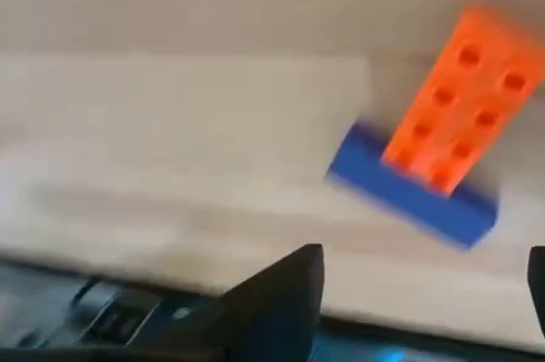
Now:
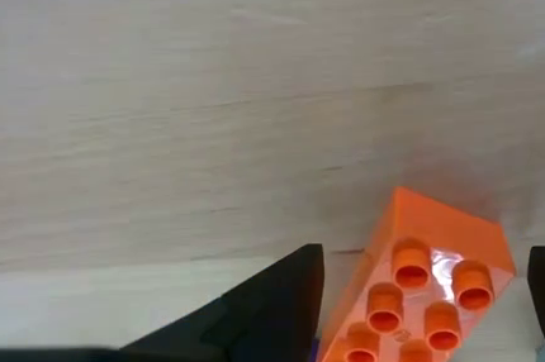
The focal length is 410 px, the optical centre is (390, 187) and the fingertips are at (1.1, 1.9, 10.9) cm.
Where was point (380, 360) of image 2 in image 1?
[436, 133]
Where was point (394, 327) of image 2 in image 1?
[451, 99]
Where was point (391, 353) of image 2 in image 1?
[445, 129]
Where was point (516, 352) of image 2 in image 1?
out of view
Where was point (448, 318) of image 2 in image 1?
[492, 99]
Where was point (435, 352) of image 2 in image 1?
[479, 129]
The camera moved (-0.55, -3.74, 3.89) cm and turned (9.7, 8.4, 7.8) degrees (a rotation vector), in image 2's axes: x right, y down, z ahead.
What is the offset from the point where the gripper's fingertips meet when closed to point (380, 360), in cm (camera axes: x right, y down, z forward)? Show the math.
Match in image 1: (436, 133)
Lens distortion: small
Corrected for the turn = (436, 133) rotated by (-9.7, -8.4, -7.8) degrees = (373, 201)
Disparity in y = 201 − 360 = -159 px
Pixels from centre = 201 − 187 = 14 px
Depth = (focal length × move down − pixels from centre × move ahead) ÷ disparity = (410 × (-3.74) − 14 × 3.89) ÷ (-159) = (-1533.4 − 54.46) ÷ (-159) = -1587.86 ÷ (-159) = 10.0 cm
Right of the camera = (x − centre x) × depth ÷ focal length = (380 − 390) × 10.0 ÷ 410 = -0.2 cm
Down from the camera = (y − centre y) × depth ÷ focal length = (360 − 187) × 10.0 ÷ 410 = 4.2 cm
Offset = (right, down, depth) − fingertips = (-0.2, 4.2, 10.0) − (1.1, 1.9, 10.9) = (-1.3, 2.3, -0.9) cm
Between the fingers? no
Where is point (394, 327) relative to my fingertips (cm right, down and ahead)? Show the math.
Match in image 1: (451, 99)
Lens distortion: small
Corrected for the turn = (451, 99) rotated by (-9.7, -8.4, -7.8) degrees = (382, 167)
Disparity in y = 167 − 327 = -160 px
Pixels from centre = 167 − 187 = -20 px
Depth = (focal length × move down − pixels from centre × move ahead) ÷ disparity = (410 × (-3.74) − (-20) × 3.89) ÷ (-160) = (-1533.4 − (-77.8)) ÷ (-160) = -1455.6 ÷ (-160) = 9.1 cm
Right of the camera = (x − centre x) × depth ÷ focal length = (394 − 390) × 9.1 ÷ 410 = 0.1 cm
Down from the camera = (y − centre y) × depth ÷ focal length = (327 − 187) × 9.1 ÷ 410 = 3.1 cm
Offset = (right, down, depth) − fingertips = (0.1, 3.1, 9.1) − (1.1, 1.9, 10.9) = (-1.0, 1.2, -1.8) cm
Between the fingers? yes
